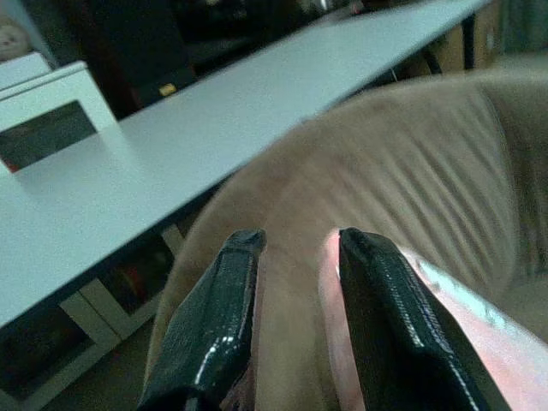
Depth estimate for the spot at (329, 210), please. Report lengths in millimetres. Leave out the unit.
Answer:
414
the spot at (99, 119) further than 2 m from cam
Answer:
No.
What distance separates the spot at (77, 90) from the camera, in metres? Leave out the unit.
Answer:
0.980
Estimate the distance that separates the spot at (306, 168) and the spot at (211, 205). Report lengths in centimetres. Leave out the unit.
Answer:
12.7
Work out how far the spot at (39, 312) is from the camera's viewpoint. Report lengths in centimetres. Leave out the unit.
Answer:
37.5
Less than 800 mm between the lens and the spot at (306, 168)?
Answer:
Yes.
